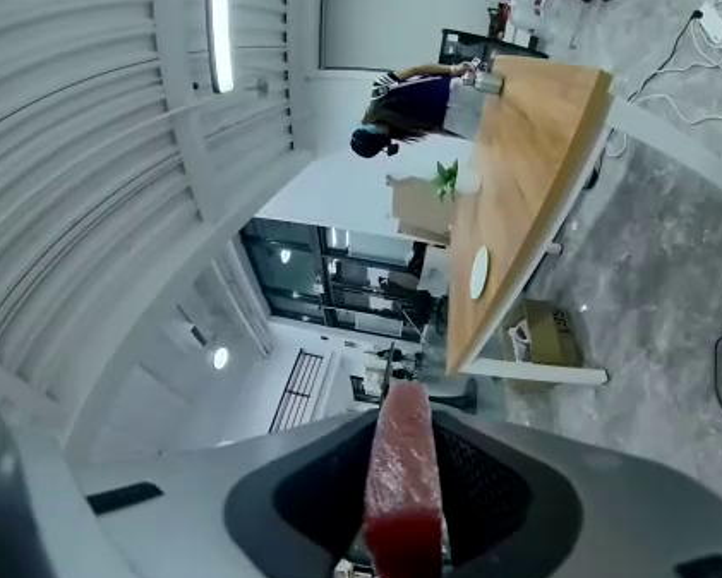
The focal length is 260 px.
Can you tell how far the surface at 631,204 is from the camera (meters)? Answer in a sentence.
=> In this image, the depth of the surface at 631,204 is roughly 0.79 m.
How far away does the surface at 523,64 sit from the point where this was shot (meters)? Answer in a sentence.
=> The picture puts the surface at 523,64 at a depth of 0.51 m.
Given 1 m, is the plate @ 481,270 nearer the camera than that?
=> yes
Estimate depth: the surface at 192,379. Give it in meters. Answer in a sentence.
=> The range from the camera to the surface at 192,379 is 5.63 m.
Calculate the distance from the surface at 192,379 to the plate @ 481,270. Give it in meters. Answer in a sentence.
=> Taking depth into account, the surface at 192,379 and the plate @ 481,270 are 6.95 m apart.
